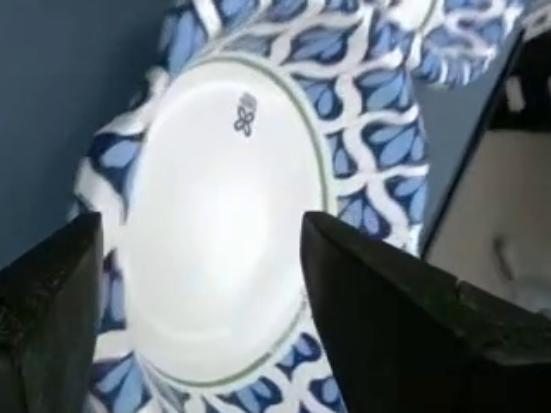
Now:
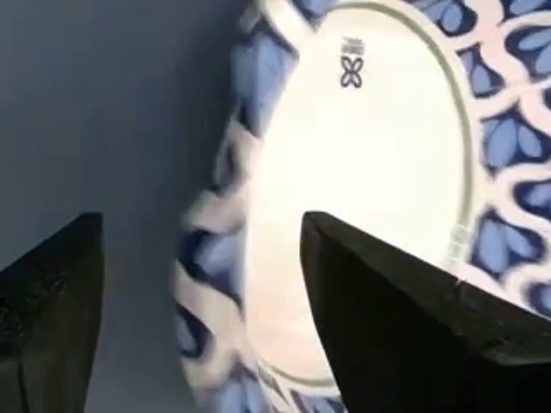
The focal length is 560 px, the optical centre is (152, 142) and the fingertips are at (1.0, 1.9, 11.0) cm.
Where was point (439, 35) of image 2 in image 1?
[314, 115]
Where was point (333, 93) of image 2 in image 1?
[227, 134]
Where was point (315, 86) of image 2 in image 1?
[214, 123]
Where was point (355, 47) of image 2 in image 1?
[250, 102]
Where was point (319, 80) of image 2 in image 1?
[217, 118]
